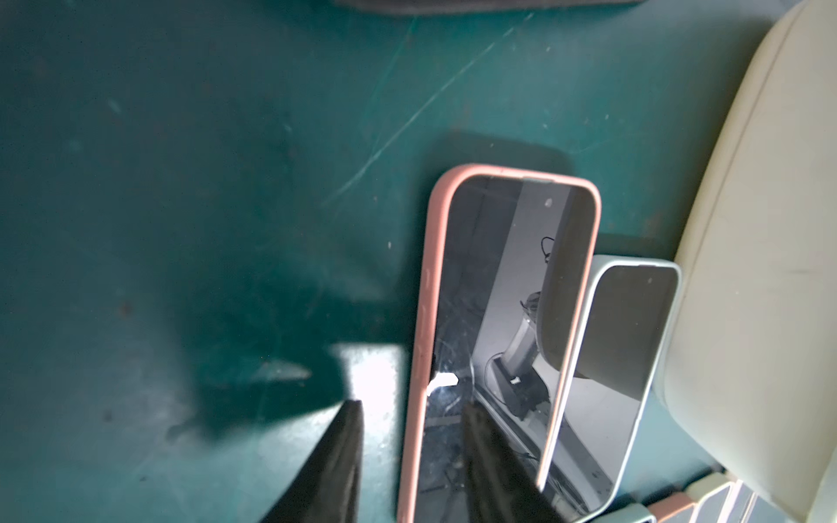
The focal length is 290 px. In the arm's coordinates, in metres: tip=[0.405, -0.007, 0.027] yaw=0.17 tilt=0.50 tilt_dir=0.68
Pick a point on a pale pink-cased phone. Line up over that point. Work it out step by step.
Pale pink-cased phone: pixel (460, 173)
Spot straight below the gripper: (402, 399)
Offset right in the image ~ 0.018 m
Offset up in the image ~ 0.072 m
Image right, in the arm's axes = (cos(yaw), sin(yaw)) = (cos(0.17), sin(0.17)) = (0.986, 0.169)
Image up, in the arm's axes = (-sin(yaw), cos(yaw)) = (-0.169, 0.986)
Move = offset right * image right + offset up * image up = 0.018 * (0.986, 0.169) + 0.072 * (-0.169, 0.986) = (0.006, 0.074) m
New position = tip + move = (0.405, -0.007) + (0.006, 0.074) = (0.411, 0.067) m
Distance to move = sqrt(0.006**2 + 0.074**2) = 0.074 m
Lined up before the move (within 0.02 m)? 0.074 >= 0.02, so no
